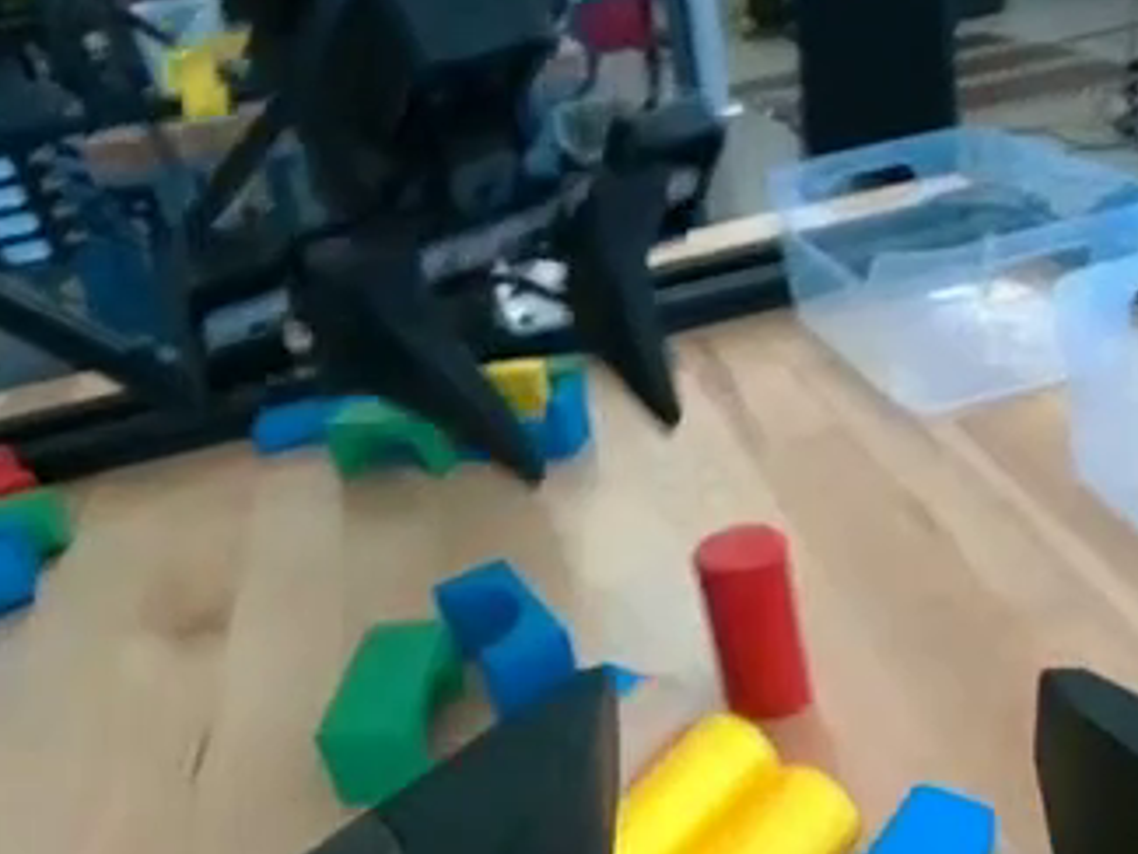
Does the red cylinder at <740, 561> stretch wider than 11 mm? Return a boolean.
True
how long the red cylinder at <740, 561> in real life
64 mm
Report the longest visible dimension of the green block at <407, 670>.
66 mm
